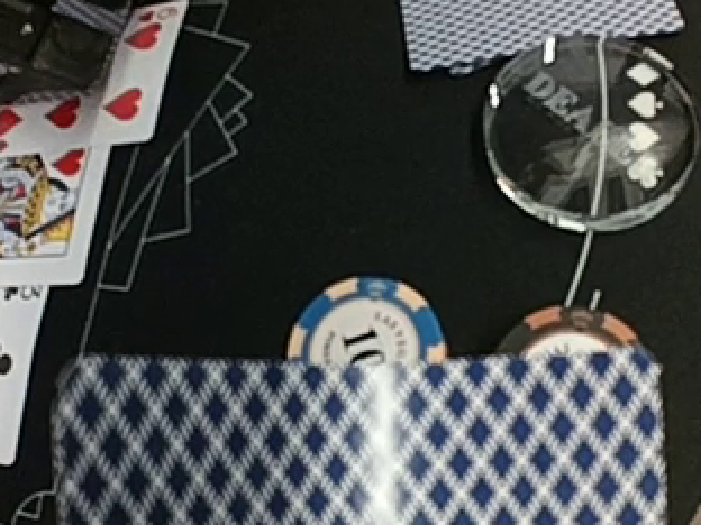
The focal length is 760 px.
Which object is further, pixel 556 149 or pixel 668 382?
pixel 556 149

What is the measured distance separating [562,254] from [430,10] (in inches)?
3.67

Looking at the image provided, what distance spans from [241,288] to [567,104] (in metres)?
0.105

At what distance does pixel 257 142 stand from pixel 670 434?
5.76 inches

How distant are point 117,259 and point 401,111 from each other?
9.8 cm

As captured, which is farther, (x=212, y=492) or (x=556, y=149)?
(x=556, y=149)

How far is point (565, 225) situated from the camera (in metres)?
0.192

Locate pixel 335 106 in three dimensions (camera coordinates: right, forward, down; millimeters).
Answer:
(-5, 229, -48)

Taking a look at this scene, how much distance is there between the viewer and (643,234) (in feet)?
0.620

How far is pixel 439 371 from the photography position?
6.4cm

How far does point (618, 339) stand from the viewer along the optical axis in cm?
16.8

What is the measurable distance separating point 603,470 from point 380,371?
0.074 feet

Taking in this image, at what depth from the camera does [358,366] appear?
0.063 meters

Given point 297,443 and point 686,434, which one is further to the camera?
point 686,434

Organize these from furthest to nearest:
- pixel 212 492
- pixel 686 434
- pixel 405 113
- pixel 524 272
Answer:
pixel 405 113 → pixel 524 272 → pixel 686 434 → pixel 212 492

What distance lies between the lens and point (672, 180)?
0.618 ft

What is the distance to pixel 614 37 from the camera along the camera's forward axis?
210 mm

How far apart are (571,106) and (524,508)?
0.161 m

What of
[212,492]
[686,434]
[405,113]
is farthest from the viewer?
[405,113]

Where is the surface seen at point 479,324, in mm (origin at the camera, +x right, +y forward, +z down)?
(33, 191, 16)

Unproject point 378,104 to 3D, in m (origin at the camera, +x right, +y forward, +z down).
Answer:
(0.008, 0.225, -0.048)

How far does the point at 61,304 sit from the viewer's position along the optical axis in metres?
0.229

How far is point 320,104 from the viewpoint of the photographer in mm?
231
